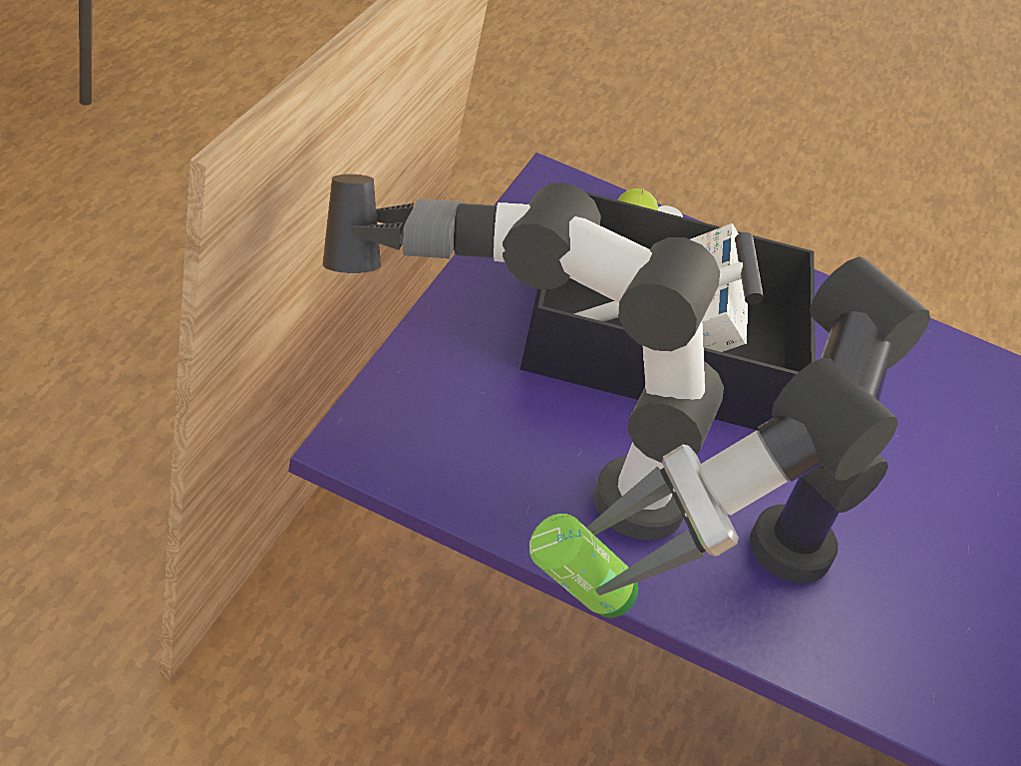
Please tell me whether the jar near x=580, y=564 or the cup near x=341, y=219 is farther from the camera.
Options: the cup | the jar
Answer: the cup
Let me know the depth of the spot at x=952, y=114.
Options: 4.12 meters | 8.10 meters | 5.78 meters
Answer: 4.12 meters
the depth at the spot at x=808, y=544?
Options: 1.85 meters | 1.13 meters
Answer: 1.85 meters
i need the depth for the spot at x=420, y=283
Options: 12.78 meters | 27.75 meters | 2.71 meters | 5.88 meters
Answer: 2.71 meters
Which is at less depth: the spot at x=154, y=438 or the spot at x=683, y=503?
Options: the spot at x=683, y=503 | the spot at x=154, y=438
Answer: the spot at x=683, y=503
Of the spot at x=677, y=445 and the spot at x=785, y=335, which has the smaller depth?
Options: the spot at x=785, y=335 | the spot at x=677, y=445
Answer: the spot at x=677, y=445
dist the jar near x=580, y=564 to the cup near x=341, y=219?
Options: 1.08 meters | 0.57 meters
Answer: 0.57 meters
